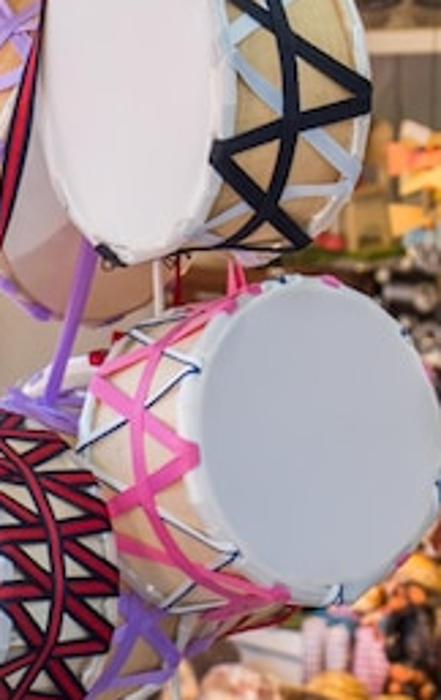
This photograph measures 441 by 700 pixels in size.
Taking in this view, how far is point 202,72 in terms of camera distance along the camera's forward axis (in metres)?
1.38

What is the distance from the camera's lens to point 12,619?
1444 millimetres

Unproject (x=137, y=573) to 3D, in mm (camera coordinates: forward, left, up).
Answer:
(1502, 42, -113)

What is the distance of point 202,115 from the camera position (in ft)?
4.54

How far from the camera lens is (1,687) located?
146 cm

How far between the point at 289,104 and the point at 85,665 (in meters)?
0.30

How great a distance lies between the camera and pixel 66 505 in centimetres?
148

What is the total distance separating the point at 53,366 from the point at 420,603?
4.82 ft

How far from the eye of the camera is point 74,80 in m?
1.45

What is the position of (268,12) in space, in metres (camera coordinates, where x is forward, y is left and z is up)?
(1.40, -0.02, 0.16)

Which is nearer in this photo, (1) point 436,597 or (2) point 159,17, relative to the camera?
(2) point 159,17

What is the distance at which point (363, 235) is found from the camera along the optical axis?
336 centimetres

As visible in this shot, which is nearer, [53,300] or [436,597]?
[53,300]

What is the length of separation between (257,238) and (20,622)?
22 centimetres

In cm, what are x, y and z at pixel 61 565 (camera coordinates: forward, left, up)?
(146, 8, -11)

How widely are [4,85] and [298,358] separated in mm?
253

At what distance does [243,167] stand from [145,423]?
143 millimetres

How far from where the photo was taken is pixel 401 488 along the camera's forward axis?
1.45 metres

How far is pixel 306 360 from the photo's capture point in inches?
56.4

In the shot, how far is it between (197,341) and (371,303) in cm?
9
